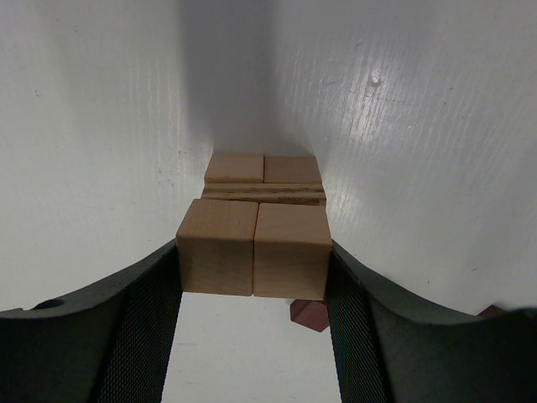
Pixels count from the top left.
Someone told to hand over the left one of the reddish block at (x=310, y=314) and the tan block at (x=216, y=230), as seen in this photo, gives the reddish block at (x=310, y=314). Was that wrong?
Yes.

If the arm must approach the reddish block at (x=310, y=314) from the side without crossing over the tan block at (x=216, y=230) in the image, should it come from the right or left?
Right.

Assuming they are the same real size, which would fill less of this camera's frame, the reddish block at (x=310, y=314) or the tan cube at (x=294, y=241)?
The reddish block.

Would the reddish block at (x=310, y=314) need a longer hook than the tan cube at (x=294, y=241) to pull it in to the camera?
Yes.

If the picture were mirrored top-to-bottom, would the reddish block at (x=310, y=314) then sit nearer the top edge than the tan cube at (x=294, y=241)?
Yes.

